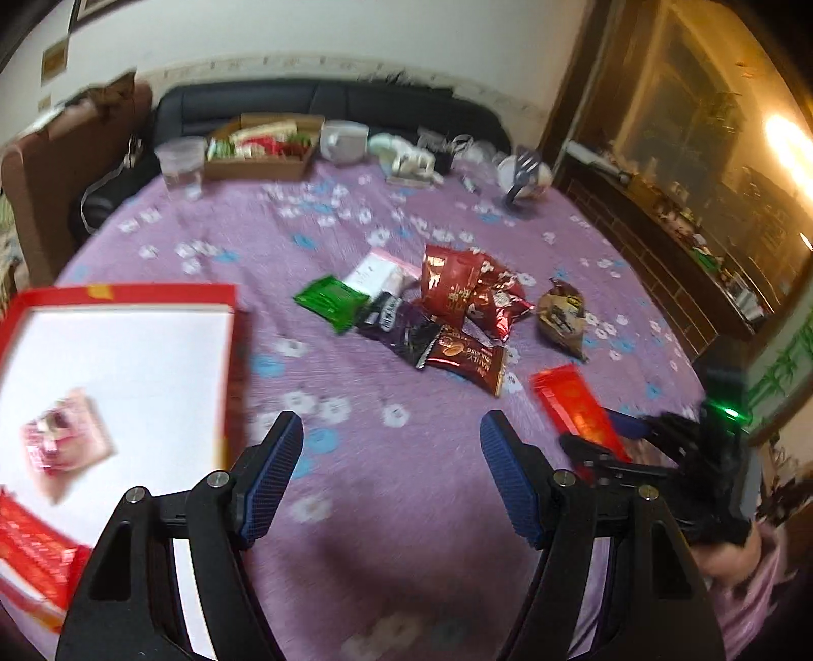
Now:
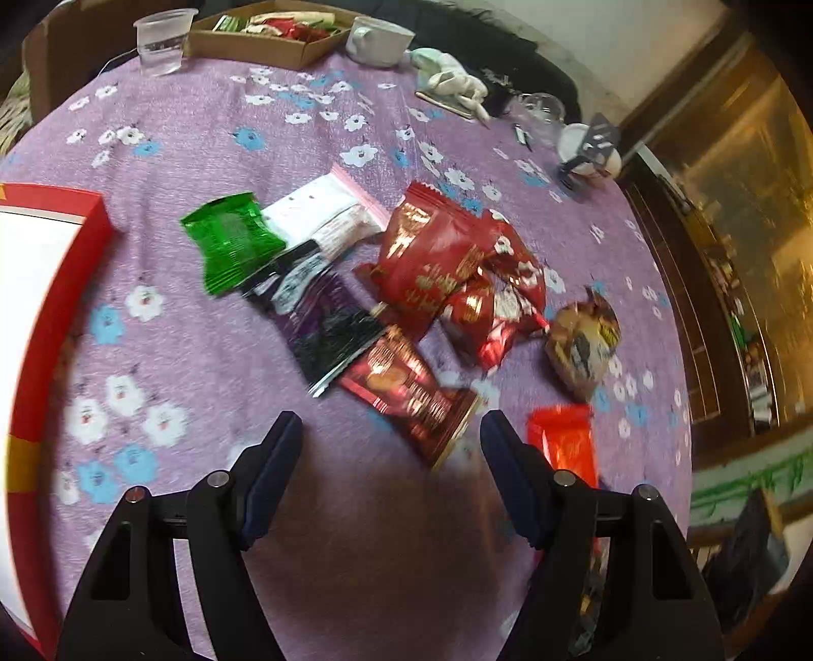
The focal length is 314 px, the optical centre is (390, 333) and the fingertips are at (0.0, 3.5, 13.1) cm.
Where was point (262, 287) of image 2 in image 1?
[370, 320]
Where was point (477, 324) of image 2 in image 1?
[488, 309]
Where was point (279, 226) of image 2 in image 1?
[359, 288]
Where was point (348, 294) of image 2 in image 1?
[417, 313]
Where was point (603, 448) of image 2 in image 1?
[601, 372]
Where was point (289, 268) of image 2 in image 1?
[380, 307]
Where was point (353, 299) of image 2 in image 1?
[421, 315]
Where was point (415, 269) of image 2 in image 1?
[446, 290]
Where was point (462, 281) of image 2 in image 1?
[472, 290]
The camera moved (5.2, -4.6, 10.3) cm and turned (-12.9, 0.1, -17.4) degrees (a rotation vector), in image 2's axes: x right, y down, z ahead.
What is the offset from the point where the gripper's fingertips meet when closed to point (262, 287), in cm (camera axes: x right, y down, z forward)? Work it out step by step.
In image 1: (370, 320)
Lens distortion: small
Without the rotation = (370, 320) rotated by (12.9, -0.1, 17.4) degrees = (385, 243)
Shift in x = 385 - 262 = 123 px
Pixels from centre = 385 - 390 = -5 px
Depth = (focal length * move right - pixels from centre * move ahead) / shift = (314 * 5.2 - (-5) * 10.3) / 123 = (1632.8 - (-51.5)) / 123 = 1684.3 / 123 = 13.7 cm
Right of the camera ~ -6.0 cm
Down from the camera ~ -2.1 cm
From the fingertips = (right, down, depth) - fingertips = (-6.0, -2.1, 13.7) - (0.0, 3.5, 13.1) = (-6.0, -5.6, 0.6) cm
Would closing now pinch that exact spot? no
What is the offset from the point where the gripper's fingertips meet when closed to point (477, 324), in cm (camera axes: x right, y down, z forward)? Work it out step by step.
In image 1: (488, 309)
Lens distortion: small
Without the rotation = (488, 309) rotated by (12.9, -0.1, 17.4) degrees = (504, 269)
Shift in y = 269 - 324 = -55 px
Pixels from centre = 269 - 333 = -64 px
Depth = (focal length * move down - pixels from centre * move ahead) / shift = (314 * (-4.6) - (-64) * 10.3) / (-55) = (-1444.4 - (-659.2)) / (-55) = -785.2 / (-55) = 14.3 cm
Right of the camera = (x - centre x) * depth / focal length = (477 - 390) * 14.3 / 314 = 4.0 cm
Down from the camera = (y - centre y) * depth / focal length = (324 - 333) * 14.3 / 314 = -0.4 cm
From the fingertips = (right, down, depth) - fingertips = (4.0, -0.4, 14.3) - (0.0, 3.5, 13.1) = (4.0, -3.9, 1.2) cm
Would closing now pinch that exact spot? no
